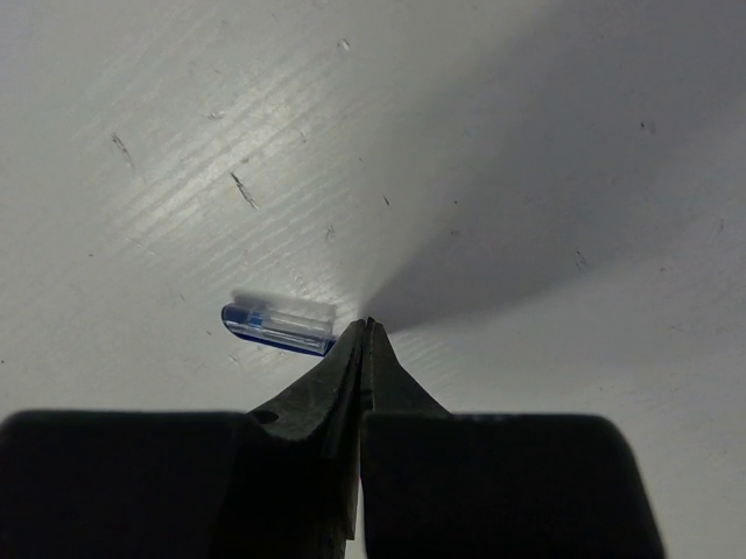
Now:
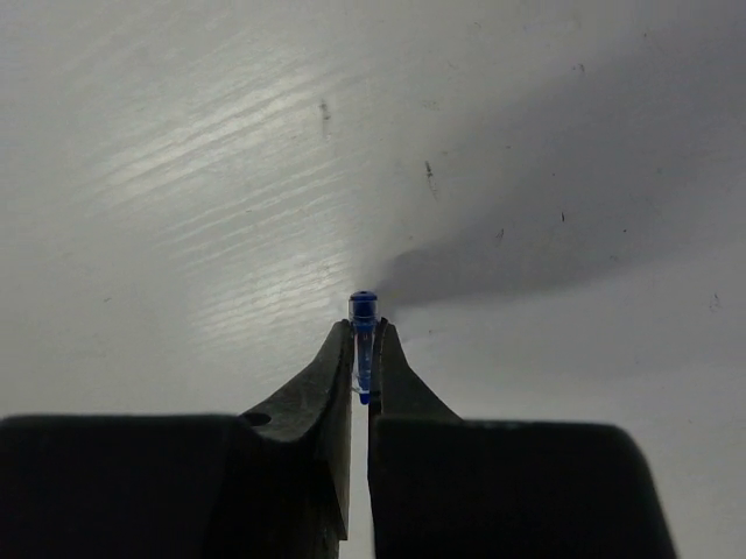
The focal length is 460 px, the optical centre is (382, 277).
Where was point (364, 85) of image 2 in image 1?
[144, 110]
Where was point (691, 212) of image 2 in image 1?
[519, 168]
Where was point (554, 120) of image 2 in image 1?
[338, 103]
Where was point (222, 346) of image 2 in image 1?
[118, 388]
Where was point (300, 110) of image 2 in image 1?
[96, 148]
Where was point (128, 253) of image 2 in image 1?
[3, 315]
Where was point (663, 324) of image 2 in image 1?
[535, 292]
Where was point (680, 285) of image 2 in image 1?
[537, 248]
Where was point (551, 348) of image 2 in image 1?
[428, 337]
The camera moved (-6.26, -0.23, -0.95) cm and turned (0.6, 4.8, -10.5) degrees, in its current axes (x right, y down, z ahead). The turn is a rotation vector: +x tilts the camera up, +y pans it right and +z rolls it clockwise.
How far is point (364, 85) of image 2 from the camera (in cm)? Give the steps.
In image 1: (144, 110)
Lens distortion: small
Without the rotation = (144, 110) rotated by (-0.6, -4.8, 10.5) degrees = (130, 62)
Parallax in x = 130 − 364 = -234 px
Pixels from centre = 130 − 382 = -252 px
Depth = (focal length × move right − pixels from centre × move ahead) ÷ parallax = (460 × (-6.26) − (-252) × (-0.95)) ÷ (-234) = (-2879.6 − 239.4) ÷ (-234) = -3119 ÷ (-234) = 13.3 cm
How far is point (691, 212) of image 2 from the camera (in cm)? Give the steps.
In image 1: (519, 168)
Lens distortion: small
Without the rotation = (519, 168) rotated by (-0.6, -4.8, 10.5) degrees = (494, 198)
Parallax in x = 494 − 691 = -197 px
Pixels from centre = 494 − 382 = 112 px
Depth = (focal length × move right − pixels from centre × move ahead) ÷ parallax = (460 × (-6.26) − 112 × (-0.95)) ÷ (-197) = (-2879.6 − (-106.4)) ÷ (-197) = -2773.2 ÷ (-197) = 14.1 cm
